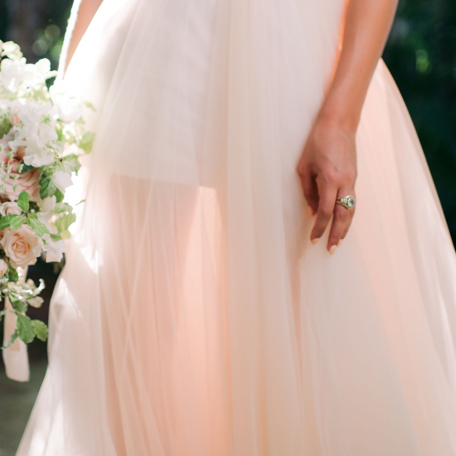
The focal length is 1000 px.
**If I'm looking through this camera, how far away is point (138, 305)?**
Roughly 1.25 m.

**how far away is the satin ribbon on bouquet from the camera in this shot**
Close to 1.31 m.

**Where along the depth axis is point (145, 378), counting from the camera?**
Roughly 1.25 m from the viewpoint.

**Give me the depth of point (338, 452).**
The camera is 1.15 m from point (338, 452).

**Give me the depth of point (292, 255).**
Depth: 1.20 m.

